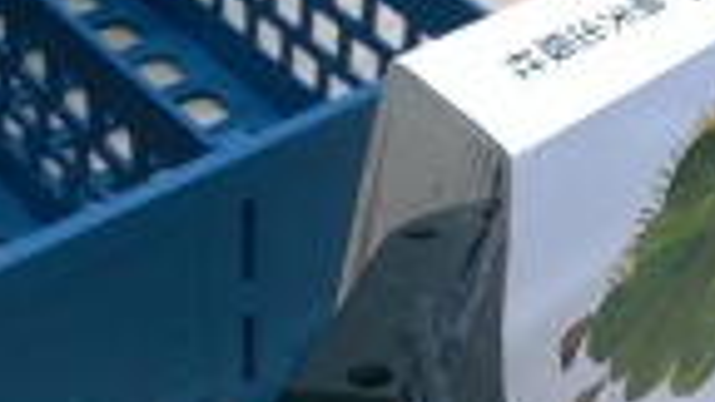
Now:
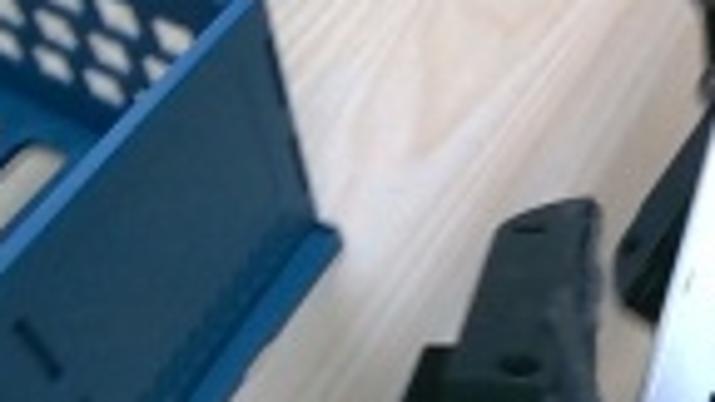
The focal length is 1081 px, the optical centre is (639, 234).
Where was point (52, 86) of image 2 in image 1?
[294, 89]
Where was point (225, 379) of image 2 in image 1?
hidden
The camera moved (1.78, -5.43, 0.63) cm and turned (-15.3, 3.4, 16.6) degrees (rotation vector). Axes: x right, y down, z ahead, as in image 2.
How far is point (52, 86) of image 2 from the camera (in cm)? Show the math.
Same point in image 1: (294, 89)
Lens distortion: small
With the camera's turn undone = (294, 89) rotated by (15.3, -3.4, -16.6) degrees = (125, -98)
Parallax in y = -98 - 86 = -184 px
Pixels from centre = -98 - 234 = -332 px
Depth = (focal length * move down - pixels from centre * move ahead) / parallax = (1081 * (-5.43) - (-332) * 0.63) / (-184) = (-5869.83 - (-209.16)) / (-184) = -5660.67 / (-184) = 30.8 cm
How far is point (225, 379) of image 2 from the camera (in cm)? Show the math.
Same point in image 1: hidden, so can't triangulate
Depth by eye ~ 27.8 cm
